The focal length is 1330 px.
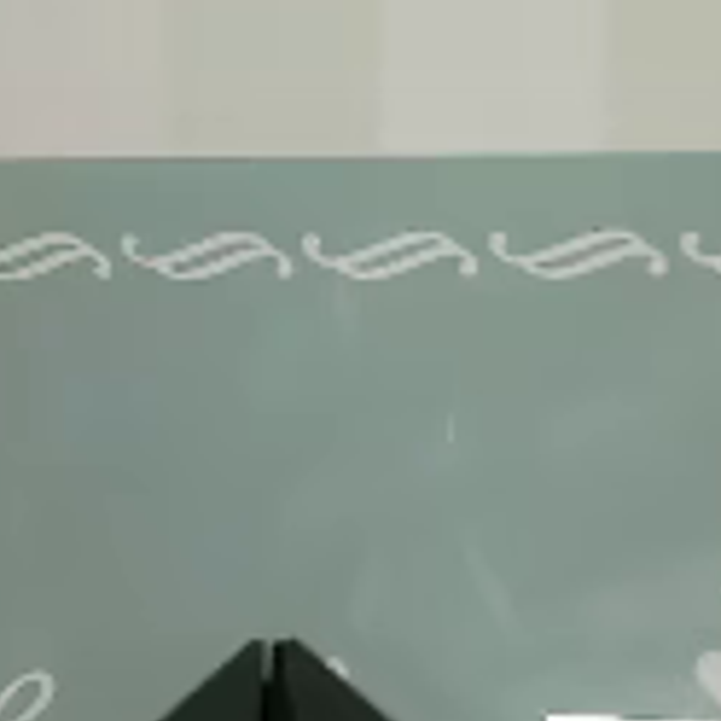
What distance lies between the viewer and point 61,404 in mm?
283

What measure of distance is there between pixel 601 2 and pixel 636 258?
5.0 cm

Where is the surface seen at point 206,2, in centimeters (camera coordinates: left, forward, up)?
(3.0, 25.8, 6.9)

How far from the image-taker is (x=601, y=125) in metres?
0.267

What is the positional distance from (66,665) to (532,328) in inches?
5.14

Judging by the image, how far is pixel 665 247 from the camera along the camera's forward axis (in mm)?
273

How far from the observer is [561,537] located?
0.292 metres

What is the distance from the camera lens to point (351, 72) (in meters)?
0.263

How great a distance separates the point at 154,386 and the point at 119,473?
22 mm

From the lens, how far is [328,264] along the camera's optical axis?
27.4 centimetres

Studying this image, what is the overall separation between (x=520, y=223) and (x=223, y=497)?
0.282 feet

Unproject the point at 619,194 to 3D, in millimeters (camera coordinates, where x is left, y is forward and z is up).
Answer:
(-51, 270, 33)

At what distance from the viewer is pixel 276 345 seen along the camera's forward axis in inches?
11.00

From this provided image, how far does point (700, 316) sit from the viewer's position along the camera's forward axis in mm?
278

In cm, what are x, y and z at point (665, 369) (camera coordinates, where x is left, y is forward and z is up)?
(-6.3, 28.1, -0.2)

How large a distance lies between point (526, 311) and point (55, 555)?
4.59 inches

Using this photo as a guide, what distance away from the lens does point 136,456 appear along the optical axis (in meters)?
0.287
